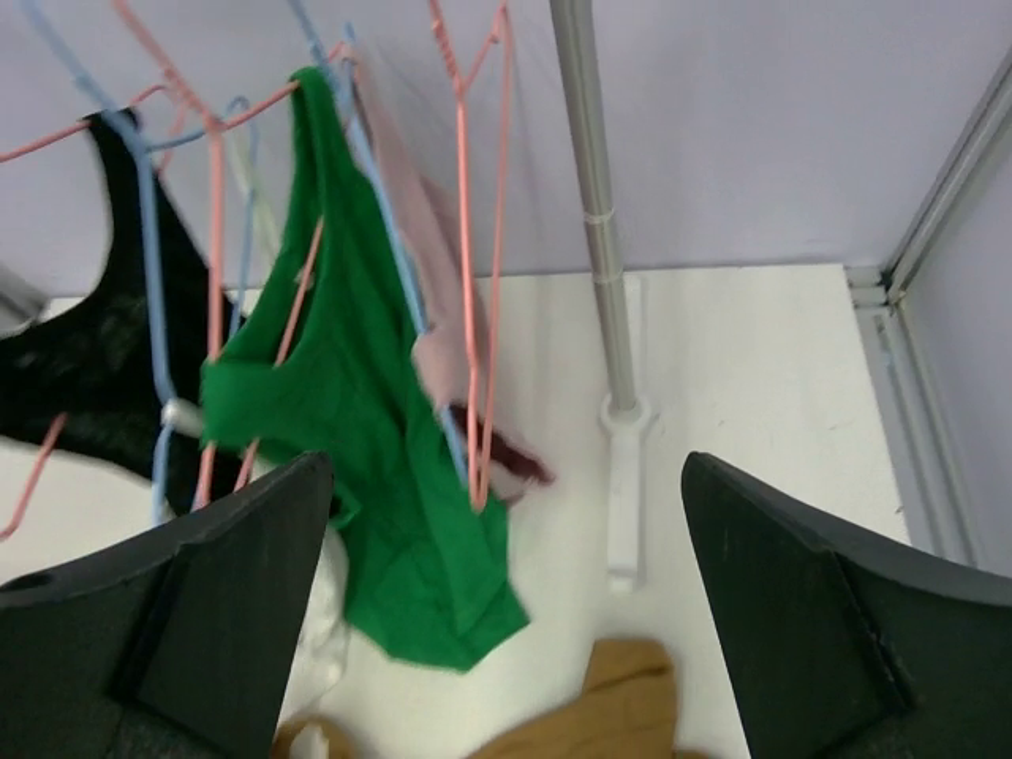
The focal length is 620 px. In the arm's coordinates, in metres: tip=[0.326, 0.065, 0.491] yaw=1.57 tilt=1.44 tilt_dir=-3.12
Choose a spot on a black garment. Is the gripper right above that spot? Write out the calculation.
Black garment: at (83, 362)
Going straight down, the gripper lands at: (597, 689)
Error right in the picture ≈ -0.323 m
Error up in the picture ≈ 0.178 m
Picture right, in the arm's axes = (cos(yaw), sin(yaw)) = (cos(1.57), sin(1.57)) = (0.001, 1.000)
Picture up, in the arm's axes = (-sin(yaw), cos(yaw)) = (-1.000, 0.001)
Move = error right × picture right + error up × picture up = -0.323 × (0.001, 1.000) + 0.178 × (-1.000, 0.001) = (-0.178, -0.323) m
New position = tip + move = (0.326, 0.065) + (-0.178, -0.323) = (0.148, -0.258) m
Length of the move = √((-0.178)² + (-0.323)²) = 0.369 m
Lined up (within 0.02 m)? 0.369 ≥ 0.02, so no
